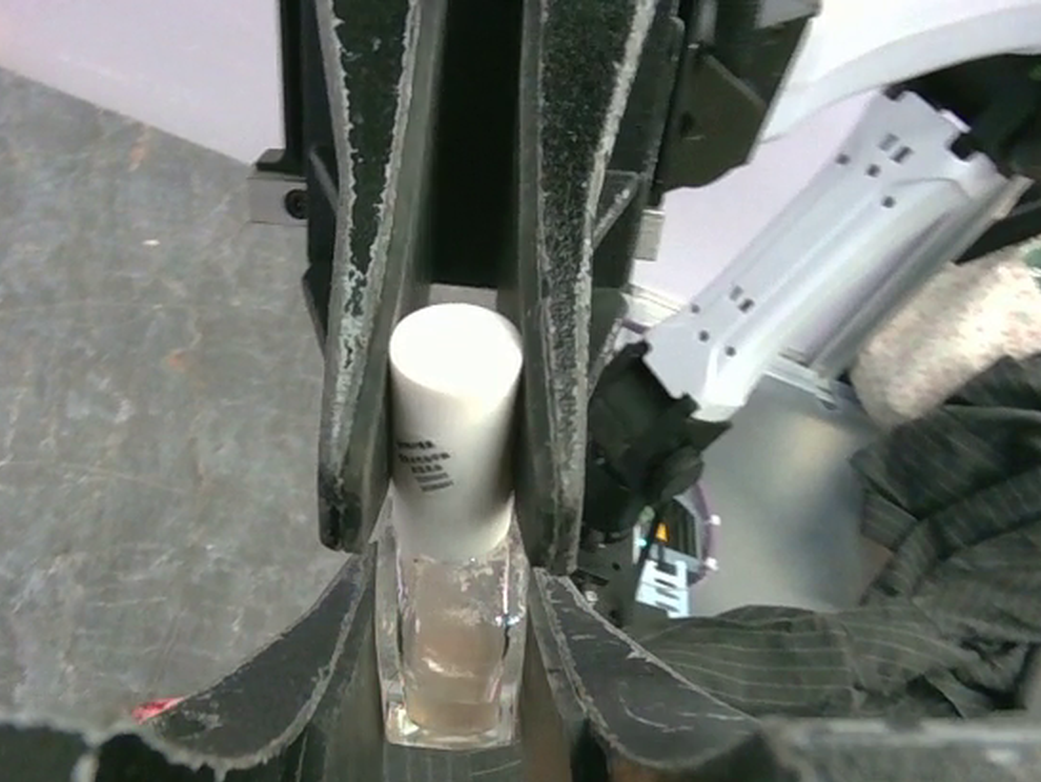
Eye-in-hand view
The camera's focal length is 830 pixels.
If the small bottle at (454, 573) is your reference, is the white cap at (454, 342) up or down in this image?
up
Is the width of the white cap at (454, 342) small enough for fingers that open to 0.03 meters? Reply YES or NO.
YES
